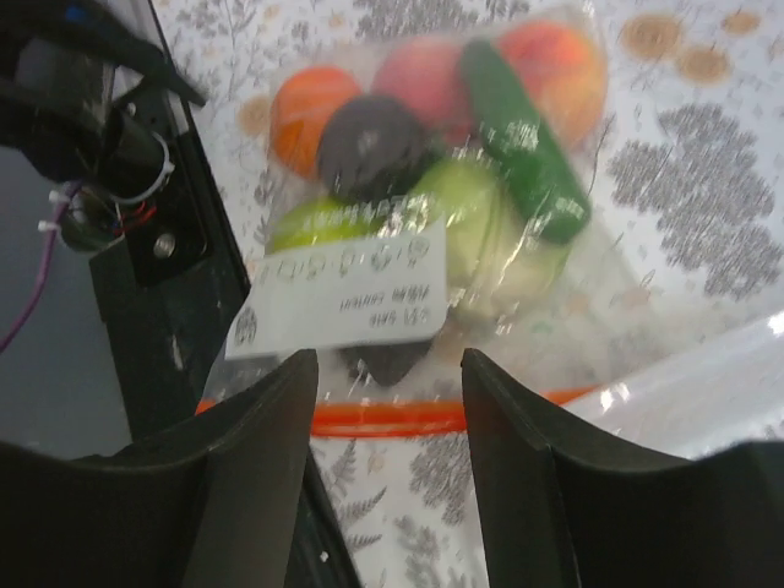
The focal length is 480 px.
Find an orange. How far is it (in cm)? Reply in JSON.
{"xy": [314, 92], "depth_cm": 31.0}
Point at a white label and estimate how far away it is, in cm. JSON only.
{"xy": [358, 290], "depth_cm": 23.2}
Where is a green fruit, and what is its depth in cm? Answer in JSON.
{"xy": [320, 221], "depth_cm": 25.2}
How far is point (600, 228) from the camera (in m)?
0.307
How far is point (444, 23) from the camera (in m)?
0.379
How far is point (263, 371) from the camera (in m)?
0.262
